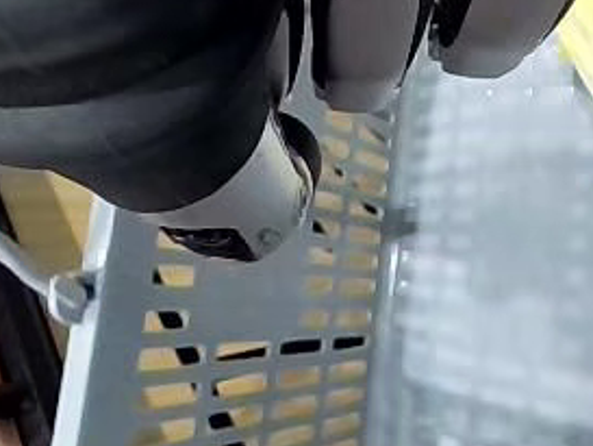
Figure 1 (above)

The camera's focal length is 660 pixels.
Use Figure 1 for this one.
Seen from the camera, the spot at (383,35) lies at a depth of 10 centimeters.
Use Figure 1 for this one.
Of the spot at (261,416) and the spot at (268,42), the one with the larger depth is the spot at (261,416).
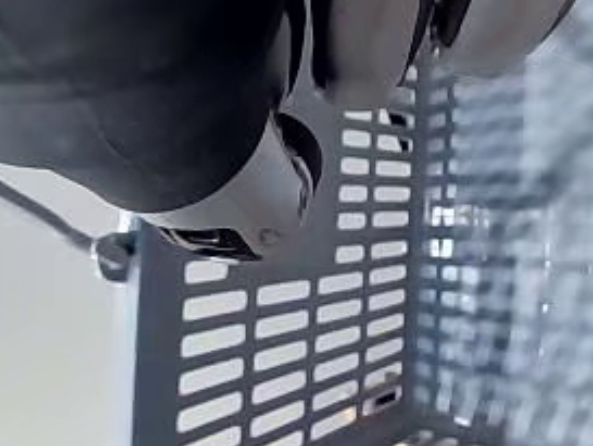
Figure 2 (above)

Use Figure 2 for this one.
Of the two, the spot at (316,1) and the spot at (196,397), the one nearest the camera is the spot at (316,1).
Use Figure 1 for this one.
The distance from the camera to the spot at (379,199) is 34 centimeters.
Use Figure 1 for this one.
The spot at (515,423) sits 30 centimeters from the camera.
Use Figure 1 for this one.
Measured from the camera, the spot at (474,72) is 11 centimeters away.
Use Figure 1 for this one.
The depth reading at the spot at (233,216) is 10 centimeters.
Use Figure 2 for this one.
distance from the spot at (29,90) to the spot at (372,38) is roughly 5 centimeters
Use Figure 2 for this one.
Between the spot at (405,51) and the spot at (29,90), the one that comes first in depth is the spot at (29,90).
